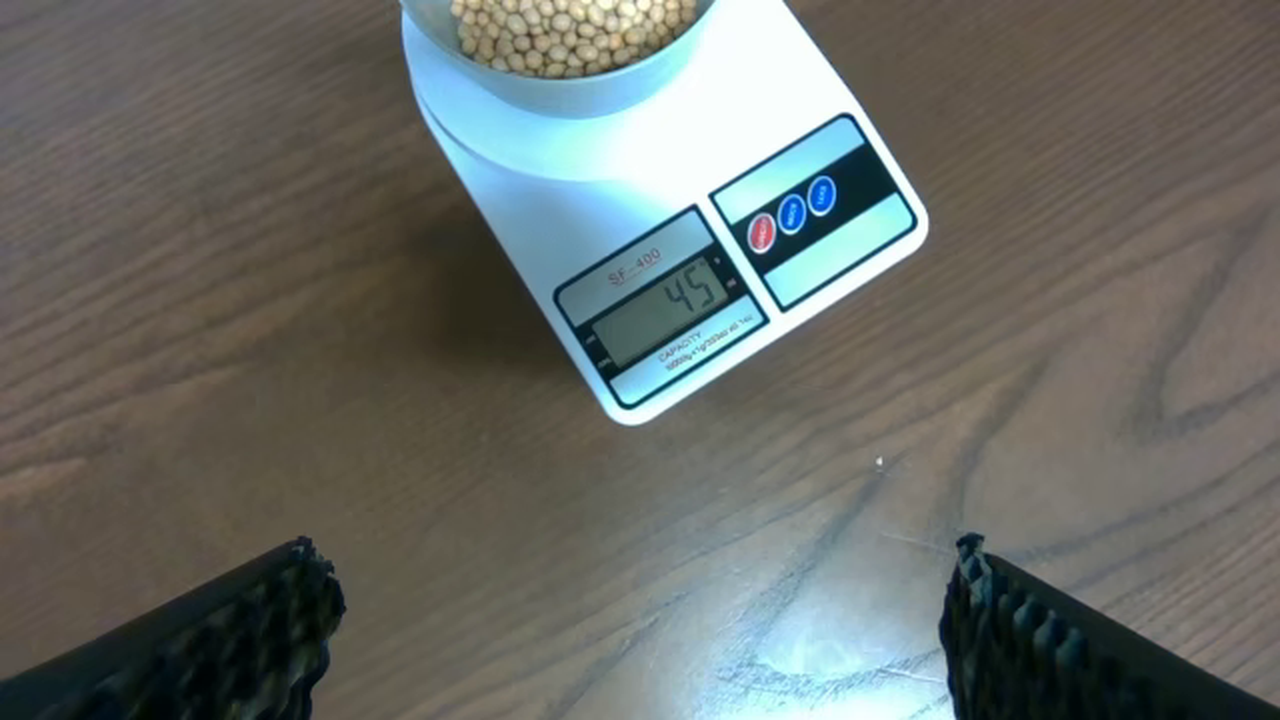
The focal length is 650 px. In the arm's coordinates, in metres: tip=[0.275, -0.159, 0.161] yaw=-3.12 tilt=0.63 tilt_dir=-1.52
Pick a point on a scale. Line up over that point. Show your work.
Scale: pixel (821, 261)
Going straight down, the gripper lands at: (651, 519)
Gap right in the picture ≈ 0.066 m
Gap up in the picture ≈ 0.102 m
Picture right, in the arm's axes = (cos(yaw), sin(yaw)) = (cos(-3.12), sin(-3.12)) = (-1.000, -0.022)
Picture up, in the arm's axes = (-sin(yaw), cos(yaw)) = (0.022, -1.000)
Move = gap right × picture right + gap up × picture up = 0.066 × (-1.000, -0.022) + 0.102 × (0.022, -1.000) = (-0.064, -0.103) m
New position = tip + move = (0.275, -0.159) + (-0.064, -0.103) = (0.211, -0.262) m
Distance to move = √((-0.064)² + (-0.103)²) = 0.121 m
Lined up before the move (within 0.02 m)? 0.121 ≥ 0.02, so no
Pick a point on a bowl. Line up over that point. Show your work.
Bowl: pixel (541, 99)
Going straight down, the gripper lands at: (651, 519)
Gap right in the picture ≈ -0.038 m
Gap up in the picture ≈ 0.143 m
Picture right, in the arm's axes = (cos(yaw), sin(yaw)) = (cos(-3.12), sin(-3.12)) = (-1.000, -0.022)
Picture up, in the arm's axes = (-sin(yaw), cos(yaw)) = (0.022, -1.000)
Move = gap right × picture right + gap up × picture up = -0.038 × (-1.000, -0.022) + 0.143 × (0.022, -1.000) = (0.041, -0.142) m
New position = tip + move = (0.275, -0.159) + (0.041, -0.142) = (0.316, -0.301) m
Distance to move = √(0.041² + (-0.142)²) = 0.148 m
Lined up before the move (within 0.02 m)? 0.148 ≥ 0.02, so no
